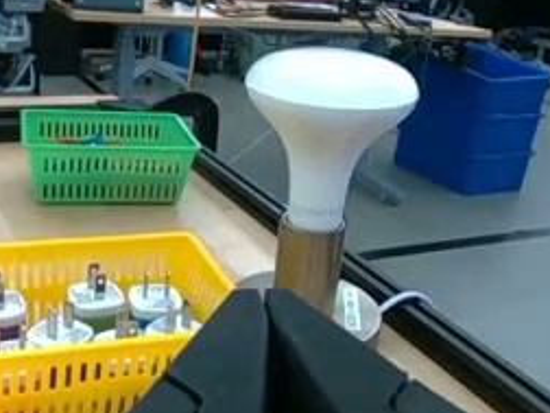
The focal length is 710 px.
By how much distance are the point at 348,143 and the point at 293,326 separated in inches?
11.55

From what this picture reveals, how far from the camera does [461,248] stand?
9.448ft

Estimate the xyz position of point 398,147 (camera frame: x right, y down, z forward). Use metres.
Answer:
(0.621, -0.305, 3.754)

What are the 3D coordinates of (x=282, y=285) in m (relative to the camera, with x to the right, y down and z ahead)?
(0.003, 0.047, 0.433)

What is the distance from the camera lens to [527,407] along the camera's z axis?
0.40 metres

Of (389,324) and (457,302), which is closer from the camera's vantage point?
(389,324)

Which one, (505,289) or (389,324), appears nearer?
(389,324)

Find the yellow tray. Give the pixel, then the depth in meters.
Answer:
[62, 390], 0.323 meters

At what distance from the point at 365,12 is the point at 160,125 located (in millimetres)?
2449

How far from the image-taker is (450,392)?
0.43 meters

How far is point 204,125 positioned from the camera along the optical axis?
2.785 feet

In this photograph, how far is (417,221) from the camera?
120.54 inches

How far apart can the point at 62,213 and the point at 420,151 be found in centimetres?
317.0

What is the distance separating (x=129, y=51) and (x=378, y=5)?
44.61 inches

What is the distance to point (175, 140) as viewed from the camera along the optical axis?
26.24 inches

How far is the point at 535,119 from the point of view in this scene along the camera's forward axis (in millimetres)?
3436

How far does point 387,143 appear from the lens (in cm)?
401.4

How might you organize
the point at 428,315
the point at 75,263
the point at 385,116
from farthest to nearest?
1. the point at 428,315
2. the point at 75,263
3. the point at 385,116
